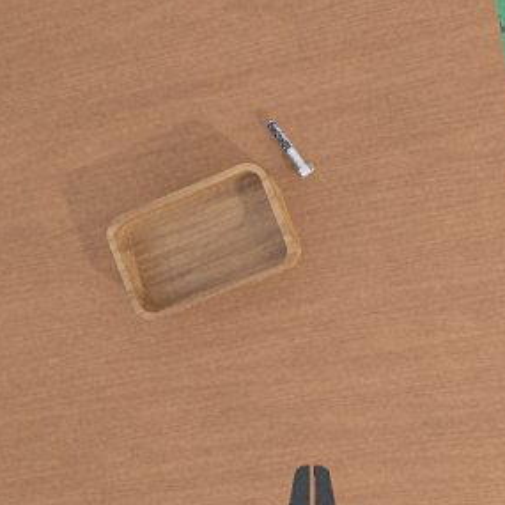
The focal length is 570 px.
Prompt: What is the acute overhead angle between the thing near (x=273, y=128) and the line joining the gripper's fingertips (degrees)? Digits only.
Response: 54

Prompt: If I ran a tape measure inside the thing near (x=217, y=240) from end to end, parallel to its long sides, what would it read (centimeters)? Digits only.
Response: 7.9

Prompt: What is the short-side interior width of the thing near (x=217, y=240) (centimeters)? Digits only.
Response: 4.8

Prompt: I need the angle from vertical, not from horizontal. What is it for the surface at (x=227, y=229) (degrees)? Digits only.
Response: 90

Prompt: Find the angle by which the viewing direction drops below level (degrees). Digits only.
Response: 76

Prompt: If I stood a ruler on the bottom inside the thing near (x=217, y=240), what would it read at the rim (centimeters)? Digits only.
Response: 1.8

